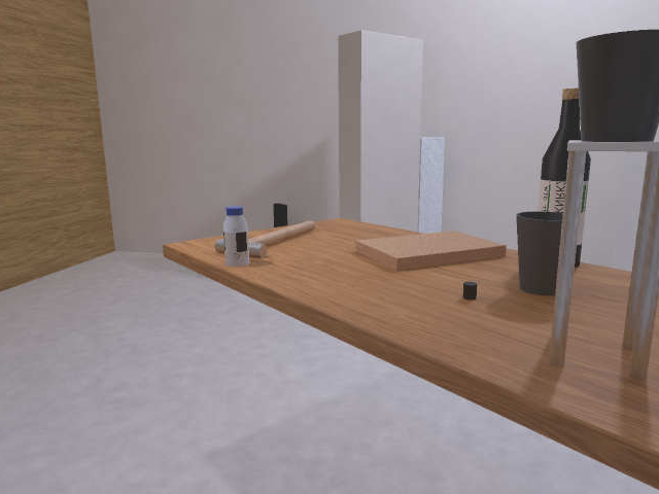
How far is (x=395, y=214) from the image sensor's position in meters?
2.878

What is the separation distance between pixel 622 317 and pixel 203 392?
1557mm

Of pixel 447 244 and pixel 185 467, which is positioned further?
pixel 185 467

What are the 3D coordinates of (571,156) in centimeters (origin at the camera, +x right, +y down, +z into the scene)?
(22.5, -8.3, 46.0)

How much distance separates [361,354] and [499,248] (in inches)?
52.27

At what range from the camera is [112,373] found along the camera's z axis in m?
2.019

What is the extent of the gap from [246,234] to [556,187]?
1.780 feet

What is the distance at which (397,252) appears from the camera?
891 millimetres

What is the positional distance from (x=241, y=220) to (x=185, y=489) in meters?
0.878

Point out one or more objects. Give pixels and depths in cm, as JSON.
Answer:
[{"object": "cup", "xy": [625, 82], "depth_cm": 43.8}, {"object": "bottle", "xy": [236, 238], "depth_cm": 88.5}, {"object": "hammer", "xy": [270, 239], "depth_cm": 105.0}, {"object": "box", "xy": [428, 249], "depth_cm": 91.2}]

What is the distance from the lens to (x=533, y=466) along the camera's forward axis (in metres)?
1.430

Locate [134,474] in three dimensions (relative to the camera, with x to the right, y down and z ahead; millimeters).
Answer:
(-555, 650, 1411)

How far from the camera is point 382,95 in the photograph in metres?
2.656

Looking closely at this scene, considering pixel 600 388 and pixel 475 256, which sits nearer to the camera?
pixel 600 388

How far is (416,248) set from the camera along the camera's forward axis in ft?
3.022

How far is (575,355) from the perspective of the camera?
0.528 metres

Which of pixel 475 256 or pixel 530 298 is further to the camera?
pixel 475 256

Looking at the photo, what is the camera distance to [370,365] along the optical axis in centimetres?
205.9
